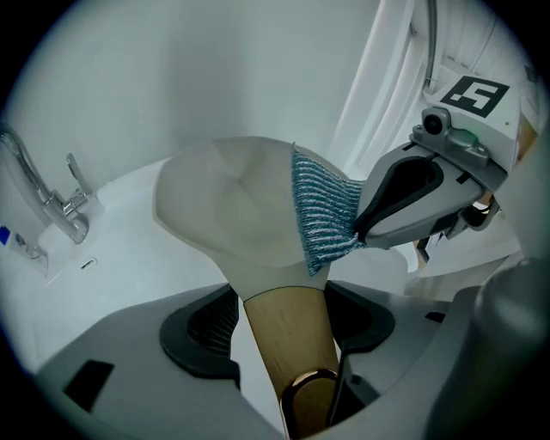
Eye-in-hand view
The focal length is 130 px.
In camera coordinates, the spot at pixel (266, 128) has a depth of 18 inches.
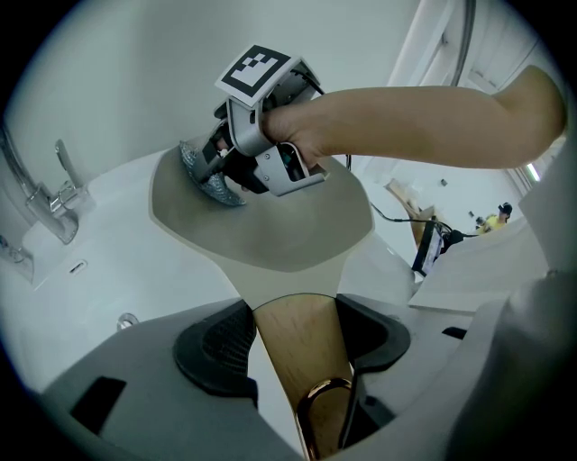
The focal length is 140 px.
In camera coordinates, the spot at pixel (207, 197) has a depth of 7 inches.
